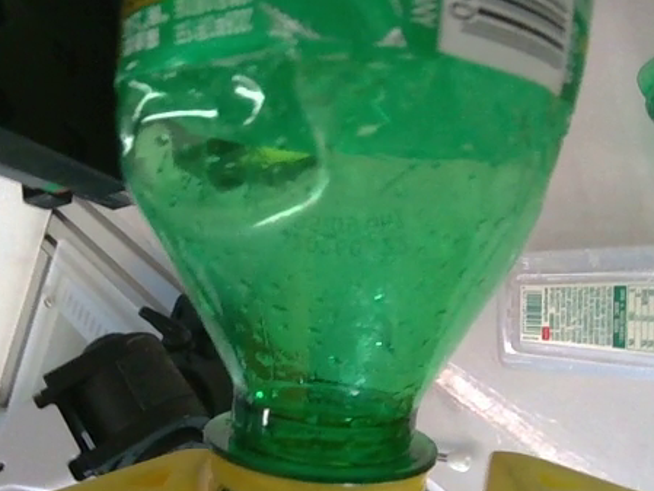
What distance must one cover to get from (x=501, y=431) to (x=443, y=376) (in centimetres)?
4.6

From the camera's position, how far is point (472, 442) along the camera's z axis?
1.093 ft

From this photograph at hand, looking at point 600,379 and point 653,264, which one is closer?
point 653,264

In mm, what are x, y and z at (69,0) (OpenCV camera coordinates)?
(-44, -42, 101)

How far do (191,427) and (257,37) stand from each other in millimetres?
301

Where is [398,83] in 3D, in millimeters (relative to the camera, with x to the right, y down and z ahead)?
(8, -17, 62)

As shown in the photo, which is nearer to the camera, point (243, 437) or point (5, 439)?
point (243, 437)

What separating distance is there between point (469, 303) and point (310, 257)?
0.077 ft

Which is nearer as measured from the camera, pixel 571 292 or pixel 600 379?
pixel 571 292

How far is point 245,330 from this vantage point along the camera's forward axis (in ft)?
0.252

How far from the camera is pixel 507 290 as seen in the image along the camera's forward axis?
26.4cm

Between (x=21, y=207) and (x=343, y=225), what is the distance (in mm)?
593

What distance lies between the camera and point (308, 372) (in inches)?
2.96

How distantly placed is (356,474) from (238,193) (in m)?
0.040

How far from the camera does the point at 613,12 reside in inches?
11.70

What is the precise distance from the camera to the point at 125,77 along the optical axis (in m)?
0.074

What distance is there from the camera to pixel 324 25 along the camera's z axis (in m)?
0.062

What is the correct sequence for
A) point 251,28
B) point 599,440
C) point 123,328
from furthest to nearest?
point 123,328, point 599,440, point 251,28

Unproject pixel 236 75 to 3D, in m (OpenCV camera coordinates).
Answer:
(-0.010, -0.019, 0.066)

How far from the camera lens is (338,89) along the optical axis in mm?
63

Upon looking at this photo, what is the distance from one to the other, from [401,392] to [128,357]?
0.292 meters

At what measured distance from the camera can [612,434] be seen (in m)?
0.289

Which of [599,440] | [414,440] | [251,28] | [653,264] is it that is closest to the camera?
[251,28]
